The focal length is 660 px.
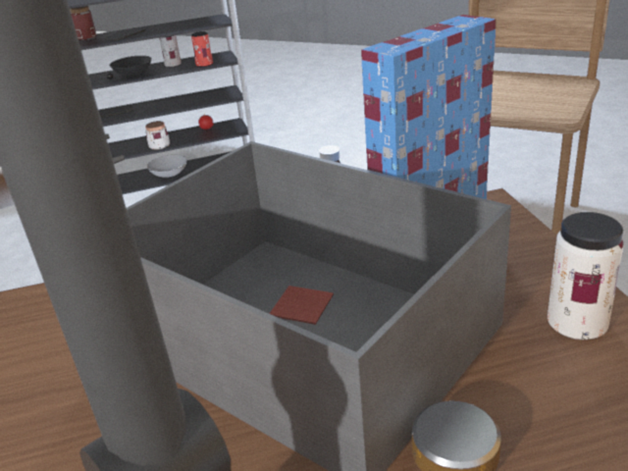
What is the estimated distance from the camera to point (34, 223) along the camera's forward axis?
0.34 m

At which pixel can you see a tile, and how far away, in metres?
(301,304), 0.886 metres

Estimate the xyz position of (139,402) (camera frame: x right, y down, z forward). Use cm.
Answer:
(-10.8, 10.3, 40.7)

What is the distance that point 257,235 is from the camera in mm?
1022

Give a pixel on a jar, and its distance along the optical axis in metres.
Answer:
[585, 275], 0.736 metres

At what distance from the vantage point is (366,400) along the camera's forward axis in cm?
57.7

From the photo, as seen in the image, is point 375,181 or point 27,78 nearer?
point 27,78

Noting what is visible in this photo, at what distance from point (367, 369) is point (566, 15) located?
71.16 inches

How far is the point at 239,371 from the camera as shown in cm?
67.8

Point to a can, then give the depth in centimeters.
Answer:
(455, 439), 63.4 centimeters

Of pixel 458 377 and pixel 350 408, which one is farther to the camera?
pixel 458 377

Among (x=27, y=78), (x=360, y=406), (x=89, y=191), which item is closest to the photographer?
(x=27, y=78)

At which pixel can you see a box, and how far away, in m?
(432,104), 0.829 m

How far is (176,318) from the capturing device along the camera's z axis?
2.336 feet

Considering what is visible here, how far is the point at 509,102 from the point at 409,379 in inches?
59.19

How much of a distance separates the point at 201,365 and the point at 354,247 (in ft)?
0.96

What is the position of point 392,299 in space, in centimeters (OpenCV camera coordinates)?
(10.5, 8.6, 88.3)

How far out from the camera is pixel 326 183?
89.7 cm

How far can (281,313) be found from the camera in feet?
2.86

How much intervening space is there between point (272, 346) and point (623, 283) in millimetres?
1600

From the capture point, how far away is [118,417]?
1.341 ft
